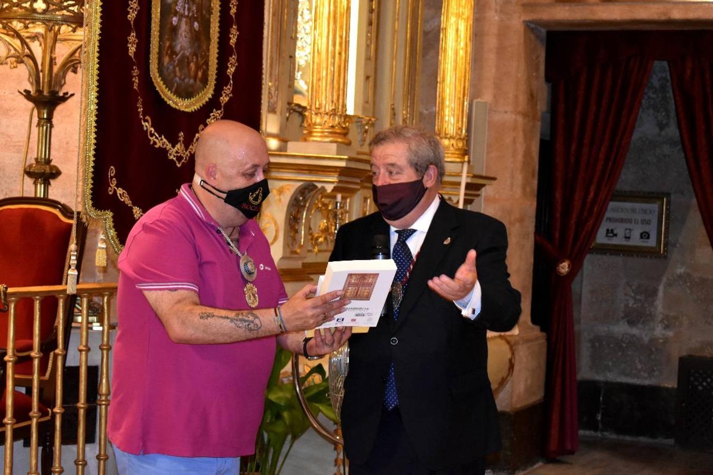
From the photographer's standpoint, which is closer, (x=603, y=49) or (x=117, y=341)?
(x=117, y=341)

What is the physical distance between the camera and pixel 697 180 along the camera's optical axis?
7438 mm

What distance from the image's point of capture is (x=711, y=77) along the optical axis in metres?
7.36

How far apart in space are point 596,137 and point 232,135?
5180 millimetres

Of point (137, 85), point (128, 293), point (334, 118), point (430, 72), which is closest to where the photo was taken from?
point (128, 293)

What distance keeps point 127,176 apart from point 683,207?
5.51 meters

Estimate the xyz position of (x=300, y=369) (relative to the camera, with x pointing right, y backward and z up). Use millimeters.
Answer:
(-265, -5113, -629)

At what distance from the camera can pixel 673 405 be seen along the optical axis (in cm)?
818

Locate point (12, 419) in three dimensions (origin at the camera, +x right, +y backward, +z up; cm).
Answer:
(-116, -362, -61)

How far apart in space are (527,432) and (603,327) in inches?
66.5

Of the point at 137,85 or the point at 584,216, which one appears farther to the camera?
the point at 584,216

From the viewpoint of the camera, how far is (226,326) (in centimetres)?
258

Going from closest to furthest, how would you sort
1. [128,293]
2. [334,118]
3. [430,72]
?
[128,293] → [334,118] → [430,72]

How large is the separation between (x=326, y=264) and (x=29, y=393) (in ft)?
5.19

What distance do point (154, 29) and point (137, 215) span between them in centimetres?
70

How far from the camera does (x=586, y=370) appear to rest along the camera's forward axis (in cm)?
849

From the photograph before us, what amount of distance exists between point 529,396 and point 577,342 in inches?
58.8

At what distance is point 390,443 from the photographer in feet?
9.54

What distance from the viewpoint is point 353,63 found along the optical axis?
5508mm

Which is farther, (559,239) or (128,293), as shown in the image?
(559,239)

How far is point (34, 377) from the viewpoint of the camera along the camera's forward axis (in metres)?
3.67

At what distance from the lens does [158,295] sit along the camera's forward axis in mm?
2570

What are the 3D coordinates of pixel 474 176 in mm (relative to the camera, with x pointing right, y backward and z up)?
(710, -6477, 370)
